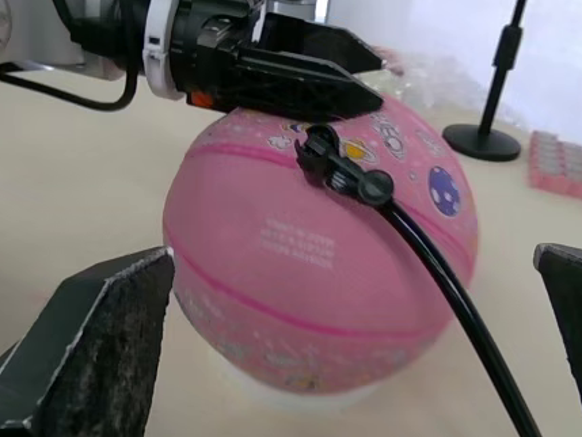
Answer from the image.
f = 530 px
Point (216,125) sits 27 centimeters from the camera.
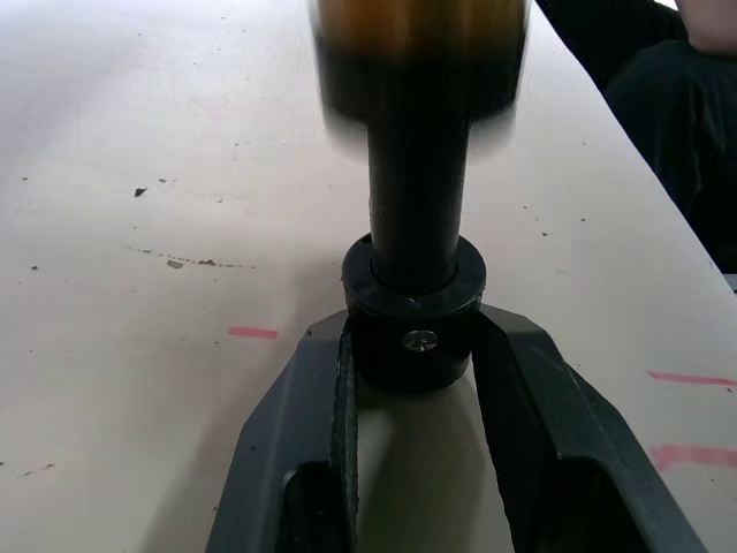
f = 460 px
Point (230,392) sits 10 centimeters from the camera.
